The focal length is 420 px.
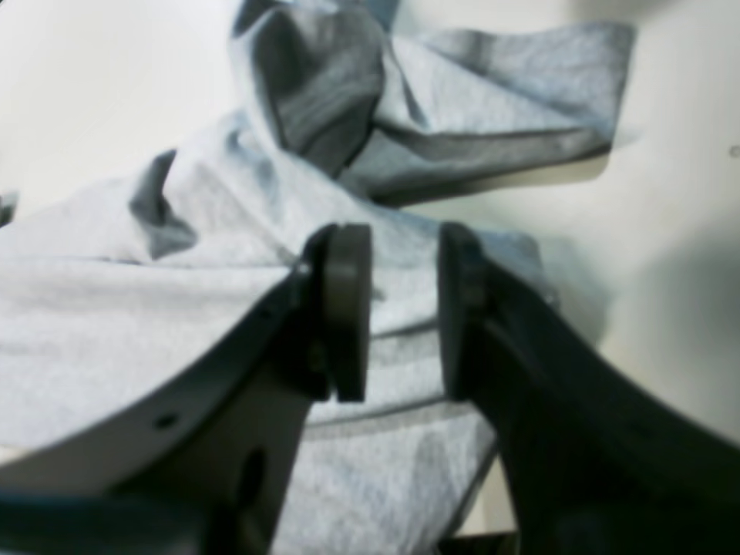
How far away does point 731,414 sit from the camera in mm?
159

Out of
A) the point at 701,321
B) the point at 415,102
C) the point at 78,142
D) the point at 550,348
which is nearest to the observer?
the point at 550,348

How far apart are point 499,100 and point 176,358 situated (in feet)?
0.77

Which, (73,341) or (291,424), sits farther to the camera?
(73,341)

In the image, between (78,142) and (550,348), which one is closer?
(550,348)

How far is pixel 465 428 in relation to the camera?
203 mm

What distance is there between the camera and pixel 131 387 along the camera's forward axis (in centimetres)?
27.3

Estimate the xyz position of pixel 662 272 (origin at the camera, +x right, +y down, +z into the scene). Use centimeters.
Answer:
(12.8, -0.2, 17.6)

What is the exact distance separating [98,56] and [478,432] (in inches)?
17.10

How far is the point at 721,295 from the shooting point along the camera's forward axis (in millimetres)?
165

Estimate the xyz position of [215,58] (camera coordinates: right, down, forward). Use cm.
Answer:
(-11.2, -16.0, 31.7)

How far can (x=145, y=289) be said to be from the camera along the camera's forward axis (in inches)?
10.49

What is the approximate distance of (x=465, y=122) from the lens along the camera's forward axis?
221mm

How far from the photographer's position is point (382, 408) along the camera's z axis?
21.9cm

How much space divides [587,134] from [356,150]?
13.2cm

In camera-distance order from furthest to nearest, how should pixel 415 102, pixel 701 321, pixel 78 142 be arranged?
pixel 78 142
pixel 415 102
pixel 701 321

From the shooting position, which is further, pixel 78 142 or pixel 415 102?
pixel 78 142

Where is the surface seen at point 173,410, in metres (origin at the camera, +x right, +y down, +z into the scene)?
(-0.028, 0.019, 0.063)

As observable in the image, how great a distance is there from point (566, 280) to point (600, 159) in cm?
6.0

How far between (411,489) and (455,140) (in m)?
0.18

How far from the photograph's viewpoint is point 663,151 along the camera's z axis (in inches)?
7.11

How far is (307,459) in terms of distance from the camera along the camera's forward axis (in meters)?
0.24

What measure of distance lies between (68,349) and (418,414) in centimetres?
24.9
